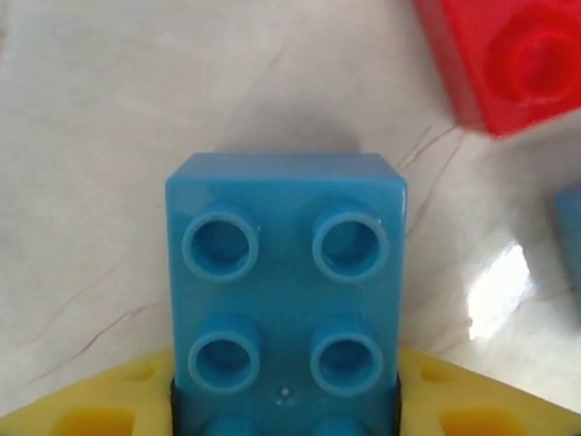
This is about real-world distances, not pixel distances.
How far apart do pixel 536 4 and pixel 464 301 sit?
52mm

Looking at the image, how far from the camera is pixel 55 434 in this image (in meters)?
0.07

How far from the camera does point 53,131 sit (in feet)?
0.31

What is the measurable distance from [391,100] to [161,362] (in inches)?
2.28

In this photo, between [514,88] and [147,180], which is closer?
[514,88]

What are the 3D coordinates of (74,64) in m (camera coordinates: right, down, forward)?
(-0.039, -0.028, 0.091)

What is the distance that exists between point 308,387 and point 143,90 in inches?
2.25

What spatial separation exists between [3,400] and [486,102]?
109mm

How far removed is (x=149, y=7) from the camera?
88 mm

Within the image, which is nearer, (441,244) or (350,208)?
(350,208)

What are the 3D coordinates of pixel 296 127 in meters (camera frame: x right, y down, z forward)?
(0.001, -0.016, 0.091)

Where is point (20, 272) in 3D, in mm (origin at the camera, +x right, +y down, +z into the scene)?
(-53, 11, 101)

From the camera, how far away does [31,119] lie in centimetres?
9.4

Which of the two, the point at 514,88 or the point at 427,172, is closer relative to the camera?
the point at 514,88

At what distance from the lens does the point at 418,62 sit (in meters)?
0.09

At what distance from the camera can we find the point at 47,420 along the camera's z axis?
0.225 feet

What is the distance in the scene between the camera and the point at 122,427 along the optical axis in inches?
2.69

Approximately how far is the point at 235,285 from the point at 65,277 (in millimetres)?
46

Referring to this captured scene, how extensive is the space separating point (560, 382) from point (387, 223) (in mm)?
56

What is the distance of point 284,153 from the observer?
92 millimetres

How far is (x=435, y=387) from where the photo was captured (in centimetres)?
7.6
